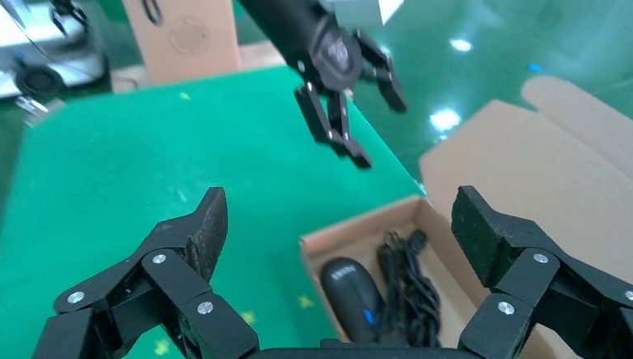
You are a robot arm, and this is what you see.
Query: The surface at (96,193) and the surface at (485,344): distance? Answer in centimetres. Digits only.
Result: 63.8
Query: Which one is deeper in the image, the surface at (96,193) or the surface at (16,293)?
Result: surface at (96,193)
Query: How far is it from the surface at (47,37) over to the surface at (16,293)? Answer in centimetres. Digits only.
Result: 246.1
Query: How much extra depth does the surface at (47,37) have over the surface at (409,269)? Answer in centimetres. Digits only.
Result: 180.2
